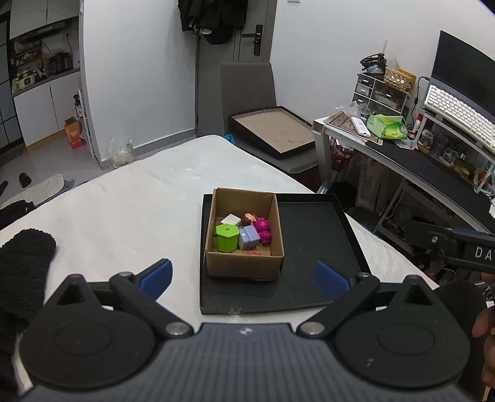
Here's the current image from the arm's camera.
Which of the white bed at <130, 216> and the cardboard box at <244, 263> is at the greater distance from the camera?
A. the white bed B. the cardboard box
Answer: A
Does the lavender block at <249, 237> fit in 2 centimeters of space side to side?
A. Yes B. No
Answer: B
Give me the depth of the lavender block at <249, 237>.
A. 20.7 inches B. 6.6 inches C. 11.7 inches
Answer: A
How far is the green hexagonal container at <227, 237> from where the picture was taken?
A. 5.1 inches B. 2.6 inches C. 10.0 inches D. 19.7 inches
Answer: D
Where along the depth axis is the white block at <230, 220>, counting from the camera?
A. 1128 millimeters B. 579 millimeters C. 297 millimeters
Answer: B
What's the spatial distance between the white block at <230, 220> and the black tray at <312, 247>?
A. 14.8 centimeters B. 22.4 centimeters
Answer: B
